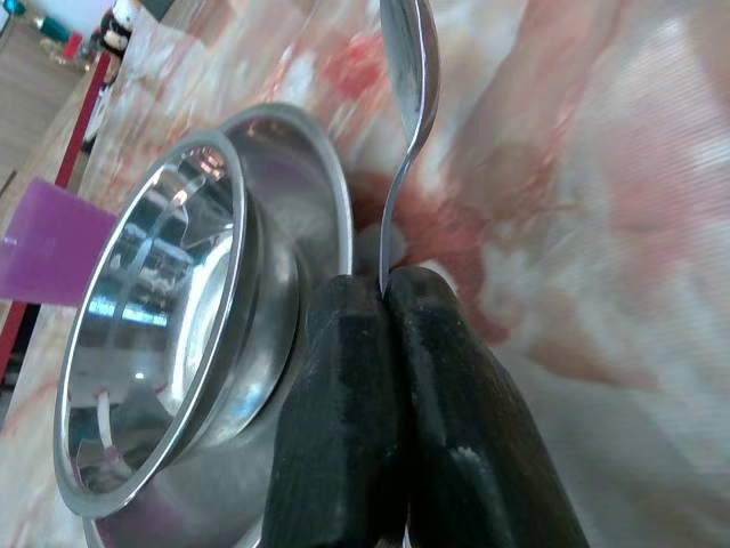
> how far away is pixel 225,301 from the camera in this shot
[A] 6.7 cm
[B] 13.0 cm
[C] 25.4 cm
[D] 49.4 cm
[B]
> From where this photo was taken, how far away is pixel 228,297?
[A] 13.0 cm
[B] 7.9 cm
[A]
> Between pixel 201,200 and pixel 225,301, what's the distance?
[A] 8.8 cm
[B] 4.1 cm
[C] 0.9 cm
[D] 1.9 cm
[A]
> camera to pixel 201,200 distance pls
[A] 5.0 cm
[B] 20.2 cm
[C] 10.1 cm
[B]
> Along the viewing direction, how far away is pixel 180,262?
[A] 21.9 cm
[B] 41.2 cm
[A]
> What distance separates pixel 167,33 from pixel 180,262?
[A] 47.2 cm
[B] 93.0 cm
[A]
